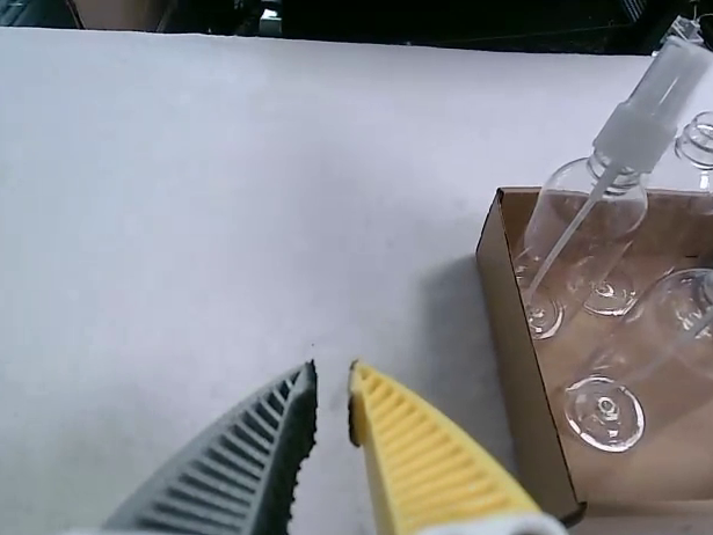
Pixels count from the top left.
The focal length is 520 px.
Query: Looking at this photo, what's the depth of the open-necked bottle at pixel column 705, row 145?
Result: 21.4 cm
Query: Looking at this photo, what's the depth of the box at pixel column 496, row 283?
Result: 26.9 cm
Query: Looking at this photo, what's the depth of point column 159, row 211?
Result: 31.9 cm
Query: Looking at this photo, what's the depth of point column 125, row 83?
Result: 38.9 cm
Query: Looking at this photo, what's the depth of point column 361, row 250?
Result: 30.9 cm
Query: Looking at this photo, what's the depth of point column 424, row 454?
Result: 9.7 cm
